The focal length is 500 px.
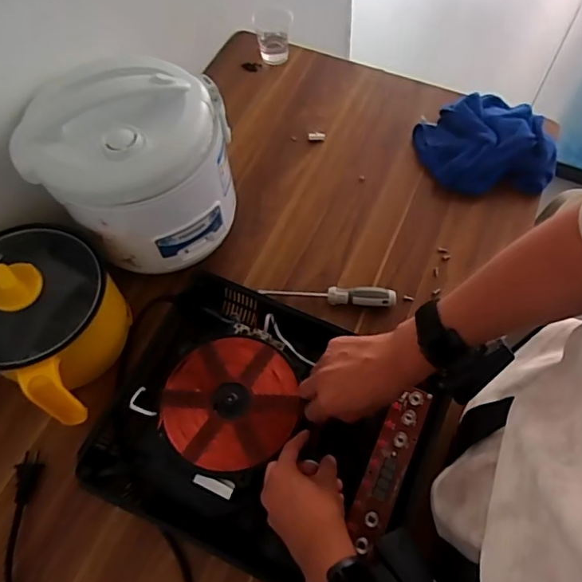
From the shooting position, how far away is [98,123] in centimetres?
54.9

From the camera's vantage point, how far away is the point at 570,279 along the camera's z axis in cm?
37.6

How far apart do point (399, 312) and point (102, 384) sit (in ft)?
1.297

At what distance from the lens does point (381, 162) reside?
81.0 centimetres

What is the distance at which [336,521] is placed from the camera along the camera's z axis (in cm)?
42.5

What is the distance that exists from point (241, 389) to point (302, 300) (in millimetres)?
155

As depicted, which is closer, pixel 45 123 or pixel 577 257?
pixel 577 257

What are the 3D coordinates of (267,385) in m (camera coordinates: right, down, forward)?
(-0.027, 0.109, 0.580)

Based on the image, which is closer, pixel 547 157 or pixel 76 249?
pixel 76 249

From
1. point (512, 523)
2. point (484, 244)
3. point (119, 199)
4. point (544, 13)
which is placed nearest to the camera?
point (512, 523)

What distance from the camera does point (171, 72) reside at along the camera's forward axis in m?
0.595

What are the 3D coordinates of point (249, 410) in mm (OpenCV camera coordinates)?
(-45, 132, 561)

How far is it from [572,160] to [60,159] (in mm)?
1678

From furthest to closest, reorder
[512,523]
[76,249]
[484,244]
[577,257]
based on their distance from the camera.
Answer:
[484,244], [76,249], [577,257], [512,523]

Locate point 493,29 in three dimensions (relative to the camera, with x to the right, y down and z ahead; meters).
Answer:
(0.630, -0.810, 1.510)

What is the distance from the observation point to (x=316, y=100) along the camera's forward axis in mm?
871

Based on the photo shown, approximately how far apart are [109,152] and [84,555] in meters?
0.442

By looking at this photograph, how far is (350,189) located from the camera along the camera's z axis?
2.513ft

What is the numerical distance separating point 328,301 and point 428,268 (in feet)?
0.498

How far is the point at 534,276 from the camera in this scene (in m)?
0.386

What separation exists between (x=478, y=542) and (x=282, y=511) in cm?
16.6

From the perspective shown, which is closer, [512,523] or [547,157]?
[512,523]

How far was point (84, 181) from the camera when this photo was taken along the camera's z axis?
1.738ft
